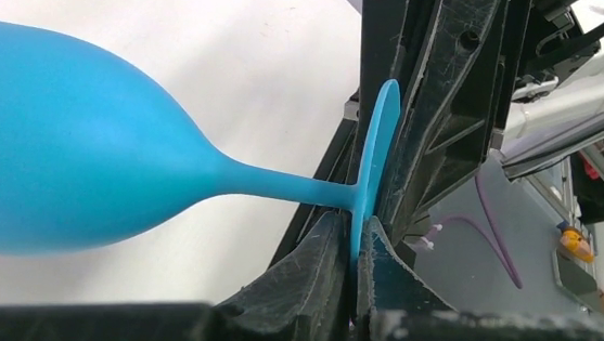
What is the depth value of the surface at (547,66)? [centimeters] 28.3 centimeters
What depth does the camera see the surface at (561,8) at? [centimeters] 23.5 centimeters
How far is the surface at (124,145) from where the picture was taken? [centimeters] 14.9 centimeters
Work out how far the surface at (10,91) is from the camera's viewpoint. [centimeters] 14.5 centimeters
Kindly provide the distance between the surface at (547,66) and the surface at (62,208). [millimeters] 275 millimeters
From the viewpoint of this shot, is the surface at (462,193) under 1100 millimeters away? yes
